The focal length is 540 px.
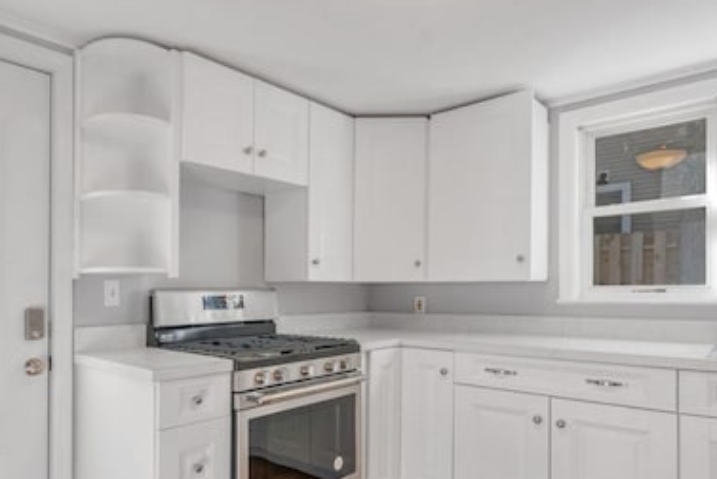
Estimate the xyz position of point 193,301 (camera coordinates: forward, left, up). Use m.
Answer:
(2.43, 0.79, -0.29)

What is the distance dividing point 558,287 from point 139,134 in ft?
7.53

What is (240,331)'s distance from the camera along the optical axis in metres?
2.66

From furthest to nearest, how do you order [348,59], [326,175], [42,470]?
[326,175] → [348,59] → [42,470]

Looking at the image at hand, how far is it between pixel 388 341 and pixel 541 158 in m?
1.25

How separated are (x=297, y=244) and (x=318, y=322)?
23.4 inches

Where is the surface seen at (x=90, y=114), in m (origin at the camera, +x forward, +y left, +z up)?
(2.07, 1.08, 0.50)

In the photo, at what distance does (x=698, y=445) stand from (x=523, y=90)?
178 centimetres

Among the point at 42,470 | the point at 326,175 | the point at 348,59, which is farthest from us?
the point at 326,175

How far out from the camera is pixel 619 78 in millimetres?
2935

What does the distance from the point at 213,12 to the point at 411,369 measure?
1.90 metres

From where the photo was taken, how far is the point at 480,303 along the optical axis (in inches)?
130

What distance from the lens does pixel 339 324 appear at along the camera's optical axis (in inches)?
133

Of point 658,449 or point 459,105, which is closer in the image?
point 658,449

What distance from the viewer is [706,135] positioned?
2.96 meters

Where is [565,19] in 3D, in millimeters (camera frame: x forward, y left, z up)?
(2281, -753, 815)

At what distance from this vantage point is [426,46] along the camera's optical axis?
2426 millimetres

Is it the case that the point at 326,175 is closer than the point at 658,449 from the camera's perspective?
No

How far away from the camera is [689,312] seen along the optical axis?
2.78m

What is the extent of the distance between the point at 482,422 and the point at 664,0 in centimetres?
181

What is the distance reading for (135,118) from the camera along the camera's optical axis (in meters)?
2.06

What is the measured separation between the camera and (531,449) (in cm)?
246
